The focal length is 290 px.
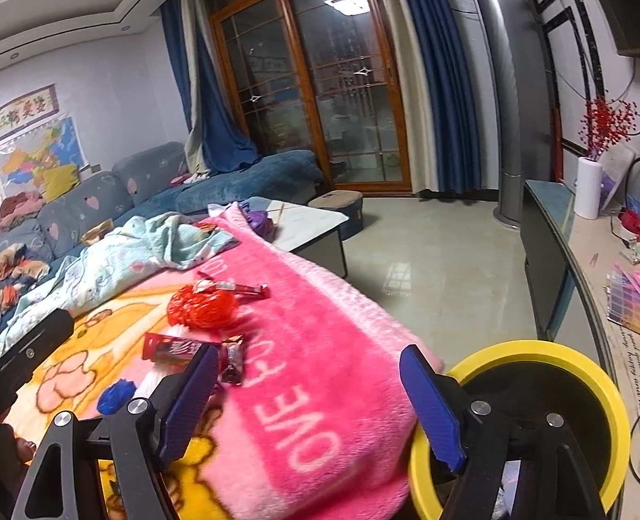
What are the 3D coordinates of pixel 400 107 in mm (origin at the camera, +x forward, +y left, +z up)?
(2004, -651, 1228)

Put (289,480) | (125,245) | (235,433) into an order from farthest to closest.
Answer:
(125,245) > (235,433) > (289,480)

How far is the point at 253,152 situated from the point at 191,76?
1027mm

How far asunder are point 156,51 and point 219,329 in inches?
148.18

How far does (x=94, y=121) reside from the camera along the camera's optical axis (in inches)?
82.13

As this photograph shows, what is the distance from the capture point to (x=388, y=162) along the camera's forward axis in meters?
2.367

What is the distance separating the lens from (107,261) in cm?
54.1

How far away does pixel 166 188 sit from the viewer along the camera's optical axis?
2.627 meters

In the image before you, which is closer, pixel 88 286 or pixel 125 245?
pixel 88 286

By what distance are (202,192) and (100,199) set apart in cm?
117.0

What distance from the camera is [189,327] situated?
0.361 meters

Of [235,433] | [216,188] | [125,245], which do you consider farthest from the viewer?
[216,188]

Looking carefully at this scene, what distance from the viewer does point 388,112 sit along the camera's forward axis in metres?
2.139

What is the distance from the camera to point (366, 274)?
1.427m

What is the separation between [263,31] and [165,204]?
6.142ft

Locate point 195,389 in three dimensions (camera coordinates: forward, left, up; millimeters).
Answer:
(88, 45, -46)

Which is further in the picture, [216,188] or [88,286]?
[216,188]

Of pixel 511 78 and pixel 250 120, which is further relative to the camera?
pixel 250 120

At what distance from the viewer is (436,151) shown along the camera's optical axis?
69.78 inches

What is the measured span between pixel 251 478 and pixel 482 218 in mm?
1973

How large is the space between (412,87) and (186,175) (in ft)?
7.253

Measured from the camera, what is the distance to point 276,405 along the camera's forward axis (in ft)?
0.806

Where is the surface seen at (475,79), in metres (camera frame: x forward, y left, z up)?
(1.488, -1.089, 1.273)
